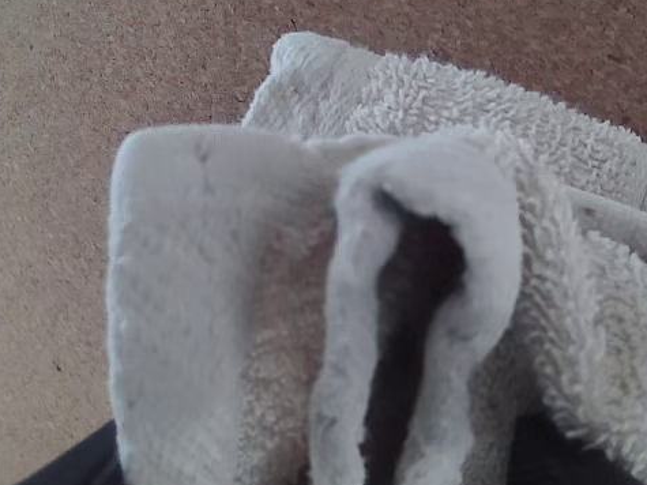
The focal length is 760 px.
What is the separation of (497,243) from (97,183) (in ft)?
0.391

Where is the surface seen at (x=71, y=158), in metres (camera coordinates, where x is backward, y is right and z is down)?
(-0.180, -0.064, -0.021)

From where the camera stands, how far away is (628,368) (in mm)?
90

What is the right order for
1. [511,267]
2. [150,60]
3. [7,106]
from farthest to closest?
[7,106]
[150,60]
[511,267]

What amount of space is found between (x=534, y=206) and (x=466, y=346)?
19mm

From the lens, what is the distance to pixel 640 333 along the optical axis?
9.2 centimetres

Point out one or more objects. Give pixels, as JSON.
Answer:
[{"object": "towel", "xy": [451, 177]}]

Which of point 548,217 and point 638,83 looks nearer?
point 548,217

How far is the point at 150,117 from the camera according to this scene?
16.7cm

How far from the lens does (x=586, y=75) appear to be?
125mm

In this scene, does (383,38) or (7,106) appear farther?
(7,106)

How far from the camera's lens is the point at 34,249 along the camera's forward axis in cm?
19.1

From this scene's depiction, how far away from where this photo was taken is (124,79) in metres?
0.169

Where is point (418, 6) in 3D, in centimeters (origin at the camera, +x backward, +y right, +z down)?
(-13.6, 1.8, -4.5)

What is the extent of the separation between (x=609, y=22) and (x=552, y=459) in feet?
0.270

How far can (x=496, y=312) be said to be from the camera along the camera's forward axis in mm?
88

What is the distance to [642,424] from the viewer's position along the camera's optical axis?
88 mm

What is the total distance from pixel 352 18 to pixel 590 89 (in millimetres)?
49
